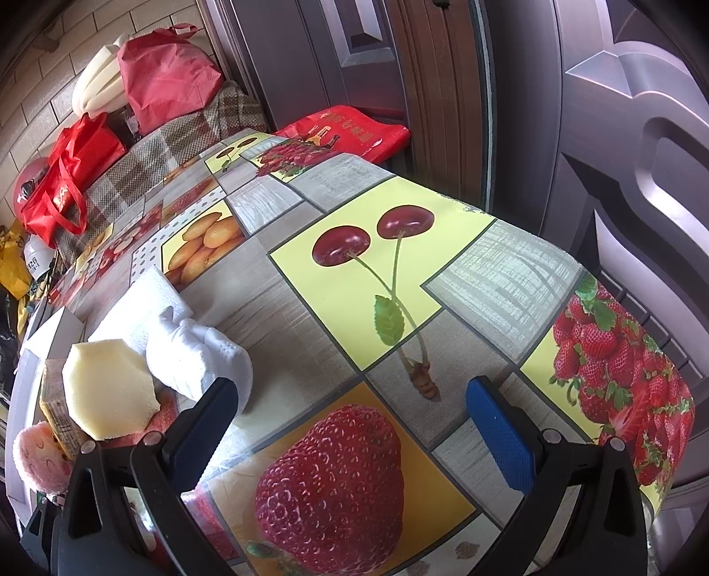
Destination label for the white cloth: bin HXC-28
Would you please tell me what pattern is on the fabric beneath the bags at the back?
It has a checked, plaid-like pattern.
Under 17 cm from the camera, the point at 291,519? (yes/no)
Yes.
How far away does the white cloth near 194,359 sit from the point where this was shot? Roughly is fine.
Around 11 cm.
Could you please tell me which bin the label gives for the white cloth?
The label gives bin HXC-28.
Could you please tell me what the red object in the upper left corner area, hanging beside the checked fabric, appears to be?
It appears to be a red bag with handles.
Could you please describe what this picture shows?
A robot gripper is held over a table with a fruit-patterned covering, with white cloth-like items and other small objects on the left, bags in the background and a dark panelled door on the right.
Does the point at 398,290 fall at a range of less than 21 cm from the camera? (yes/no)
Yes.
